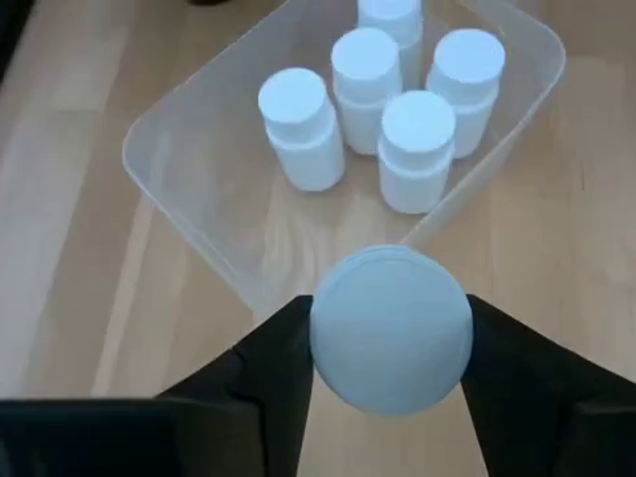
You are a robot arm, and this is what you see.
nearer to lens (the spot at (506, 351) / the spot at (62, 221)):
the spot at (506, 351)
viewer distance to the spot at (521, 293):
233 mm
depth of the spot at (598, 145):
257 mm
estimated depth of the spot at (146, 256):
287 mm
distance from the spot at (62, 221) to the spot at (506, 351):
317 mm
